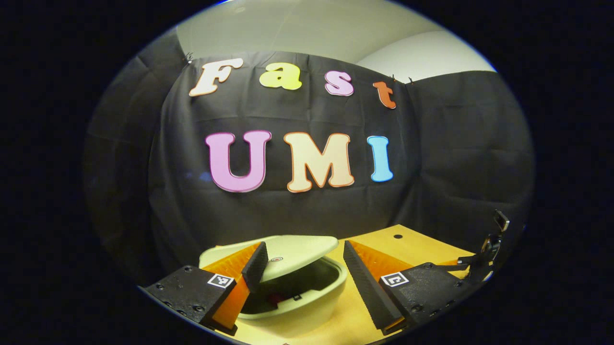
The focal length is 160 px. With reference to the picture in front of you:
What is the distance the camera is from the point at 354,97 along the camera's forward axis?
2.571 ft

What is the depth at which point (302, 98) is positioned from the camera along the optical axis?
2.308 feet

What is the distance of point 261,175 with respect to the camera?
25.10 inches

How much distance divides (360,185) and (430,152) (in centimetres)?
64.8

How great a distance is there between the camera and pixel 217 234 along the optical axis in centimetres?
60.8

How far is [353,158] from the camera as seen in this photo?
0.767m

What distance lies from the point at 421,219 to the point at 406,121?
0.836 m

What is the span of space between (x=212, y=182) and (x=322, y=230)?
59.7 cm

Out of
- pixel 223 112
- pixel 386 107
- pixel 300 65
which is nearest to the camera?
pixel 223 112

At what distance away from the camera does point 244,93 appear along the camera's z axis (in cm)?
62.0

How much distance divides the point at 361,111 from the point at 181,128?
39.02 inches

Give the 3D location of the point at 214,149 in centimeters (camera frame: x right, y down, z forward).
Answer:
(-40.5, -12.9, 58.6)

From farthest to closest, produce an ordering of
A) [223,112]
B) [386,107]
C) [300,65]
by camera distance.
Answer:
[386,107], [300,65], [223,112]

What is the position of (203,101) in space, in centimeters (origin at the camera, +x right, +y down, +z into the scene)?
(-51.7, -42.5, 56.3)

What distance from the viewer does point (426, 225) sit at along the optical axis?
2.709 ft

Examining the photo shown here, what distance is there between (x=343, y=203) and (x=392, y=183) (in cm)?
37.0

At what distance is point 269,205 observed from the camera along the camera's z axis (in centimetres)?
66.1

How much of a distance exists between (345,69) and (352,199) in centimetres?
97.0

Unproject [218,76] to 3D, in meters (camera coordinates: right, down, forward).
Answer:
(-0.491, -0.626, 0.581)

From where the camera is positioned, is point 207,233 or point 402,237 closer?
point 207,233

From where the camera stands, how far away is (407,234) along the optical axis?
0.742 meters

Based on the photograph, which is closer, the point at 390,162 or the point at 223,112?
the point at 223,112

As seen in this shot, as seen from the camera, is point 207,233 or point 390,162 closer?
point 207,233
